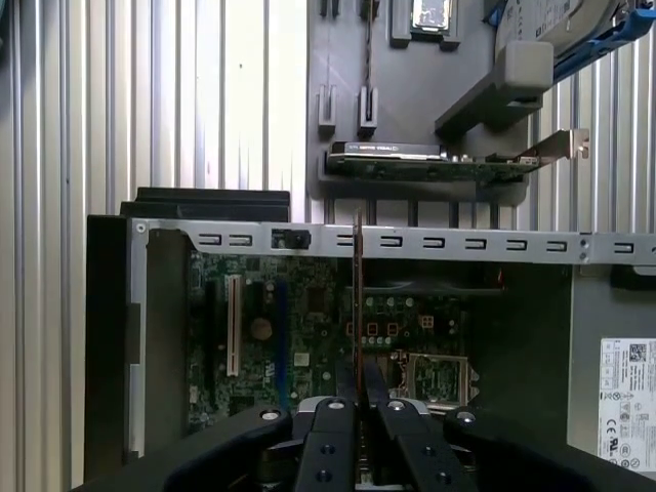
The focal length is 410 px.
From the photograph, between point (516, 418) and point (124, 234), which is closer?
point (124, 234)

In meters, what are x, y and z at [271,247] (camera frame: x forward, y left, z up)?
(0.202, 0.029, 0.002)

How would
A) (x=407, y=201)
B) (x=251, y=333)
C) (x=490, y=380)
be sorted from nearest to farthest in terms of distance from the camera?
1. (x=490, y=380)
2. (x=251, y=333)
3. (x=407, y=201)

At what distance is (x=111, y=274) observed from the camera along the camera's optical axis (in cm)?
20.0

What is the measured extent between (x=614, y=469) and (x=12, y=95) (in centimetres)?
47.1

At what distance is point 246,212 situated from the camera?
0.22 meters

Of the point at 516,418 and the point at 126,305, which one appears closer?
the point at 126,305

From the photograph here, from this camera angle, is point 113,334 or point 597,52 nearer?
point 113,334

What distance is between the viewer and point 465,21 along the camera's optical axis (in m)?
0.37

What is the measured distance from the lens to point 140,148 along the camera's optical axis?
0.36m

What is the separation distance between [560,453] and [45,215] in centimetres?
41.4

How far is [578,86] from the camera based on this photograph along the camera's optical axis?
0.39 meters

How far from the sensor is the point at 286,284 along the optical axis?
1.183 ft

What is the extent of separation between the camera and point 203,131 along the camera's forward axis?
365 mm

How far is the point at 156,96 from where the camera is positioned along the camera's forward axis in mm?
362

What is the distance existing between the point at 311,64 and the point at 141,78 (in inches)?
6.00

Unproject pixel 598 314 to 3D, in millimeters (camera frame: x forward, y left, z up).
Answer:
(229, -154, -36)

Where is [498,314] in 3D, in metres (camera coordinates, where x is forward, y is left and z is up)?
(0.318, -0.134, -0.050)

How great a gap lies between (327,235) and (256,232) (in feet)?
0.12

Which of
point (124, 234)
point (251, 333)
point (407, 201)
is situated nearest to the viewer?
point (124, 234)

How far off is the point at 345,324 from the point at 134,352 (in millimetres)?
194

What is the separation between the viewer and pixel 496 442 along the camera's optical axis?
0.10 metres

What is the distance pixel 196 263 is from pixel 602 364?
12.02 inches
